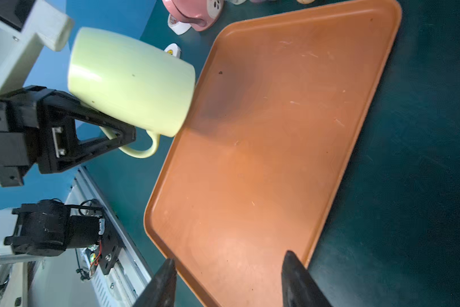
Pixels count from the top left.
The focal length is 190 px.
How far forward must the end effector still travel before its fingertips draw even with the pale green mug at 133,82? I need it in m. 0.121 meters
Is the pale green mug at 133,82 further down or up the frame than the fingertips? up
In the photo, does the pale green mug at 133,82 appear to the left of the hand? yep
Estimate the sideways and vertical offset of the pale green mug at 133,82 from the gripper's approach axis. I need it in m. left: 0.079 meters, then up: 0.068 meters
